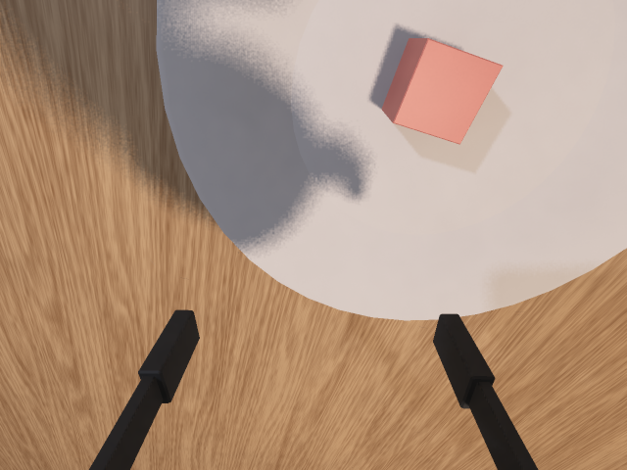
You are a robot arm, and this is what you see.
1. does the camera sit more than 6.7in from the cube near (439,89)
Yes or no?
No
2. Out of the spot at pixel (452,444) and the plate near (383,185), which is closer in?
In the comparison between the spot at pixel (452,444) and the plate near (383,185), the closer to the camera is the plate near (383,185).
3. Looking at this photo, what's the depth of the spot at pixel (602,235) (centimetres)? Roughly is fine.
The distance between the lens and the spot at pixel (602,235) is 17cm.
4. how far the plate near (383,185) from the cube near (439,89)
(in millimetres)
Straight-line distance, the plate near (383,185) to the cube near (439,89): 62mm.
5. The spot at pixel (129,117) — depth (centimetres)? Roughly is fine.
From where the picture was taken, the spot at pixel (129,117) is about 16cm away.
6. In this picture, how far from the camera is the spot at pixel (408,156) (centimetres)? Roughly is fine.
The spot at pixel (408,156) appears at a camera distance of 17cm.
